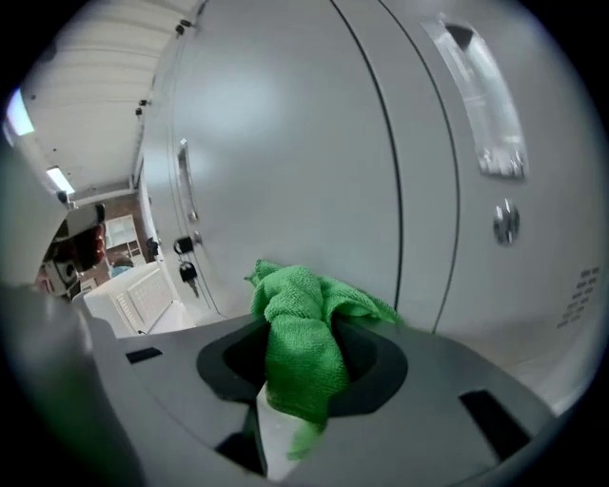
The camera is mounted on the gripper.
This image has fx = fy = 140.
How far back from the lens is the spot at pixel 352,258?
88 millimetres.
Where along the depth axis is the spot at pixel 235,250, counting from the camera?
139 millimetres.
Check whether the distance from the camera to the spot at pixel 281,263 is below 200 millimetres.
Yes.
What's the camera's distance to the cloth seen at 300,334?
67 millimetres.
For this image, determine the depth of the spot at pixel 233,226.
130 millimetres.
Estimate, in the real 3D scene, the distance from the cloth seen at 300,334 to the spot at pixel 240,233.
101 millimetres.
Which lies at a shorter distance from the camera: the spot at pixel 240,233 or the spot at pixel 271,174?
The spot at pixel 271,174.
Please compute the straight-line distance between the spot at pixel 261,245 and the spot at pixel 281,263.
23 millimetres.
